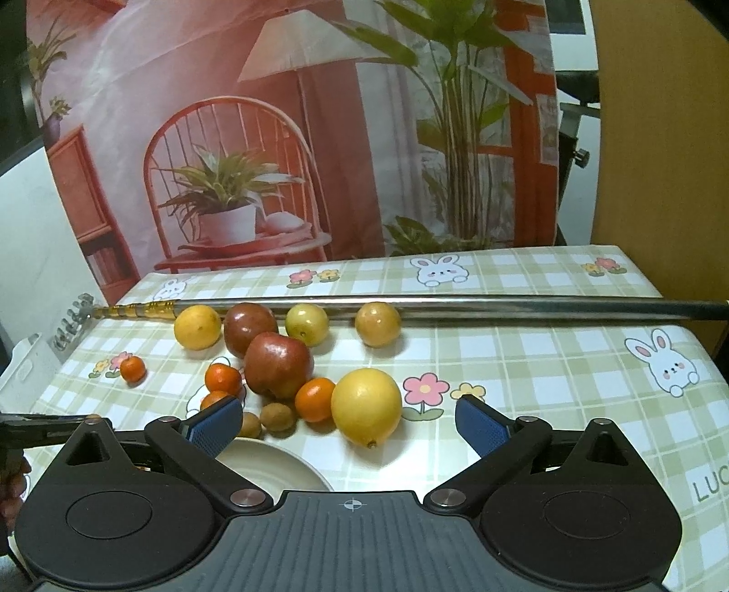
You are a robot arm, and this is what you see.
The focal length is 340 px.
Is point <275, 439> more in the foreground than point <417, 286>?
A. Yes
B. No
A. Yes
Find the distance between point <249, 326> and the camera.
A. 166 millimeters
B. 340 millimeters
B. 340 millimeters
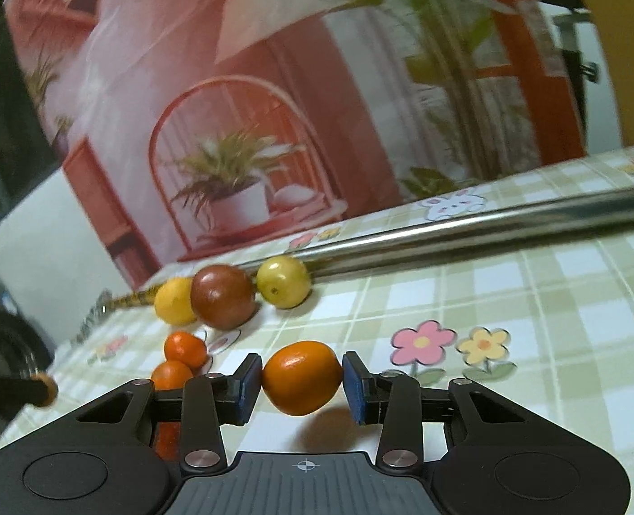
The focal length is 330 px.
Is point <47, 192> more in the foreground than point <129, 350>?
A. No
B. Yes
A. No
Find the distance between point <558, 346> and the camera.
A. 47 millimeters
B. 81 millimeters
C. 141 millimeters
C. 141 millimeters
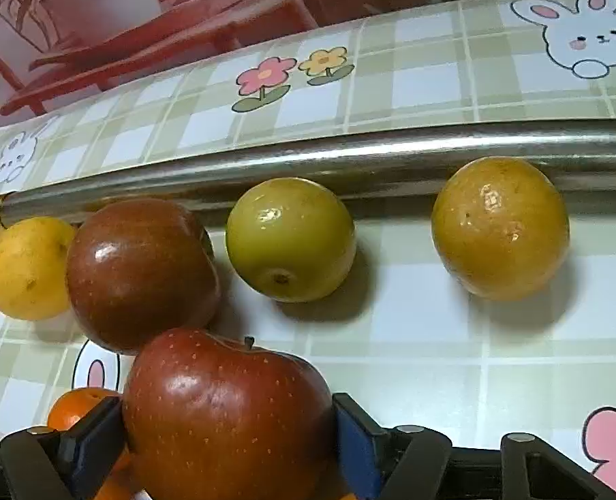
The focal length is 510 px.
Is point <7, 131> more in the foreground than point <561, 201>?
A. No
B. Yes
A. No
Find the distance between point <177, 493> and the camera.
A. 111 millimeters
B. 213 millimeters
A. 111 millimeters
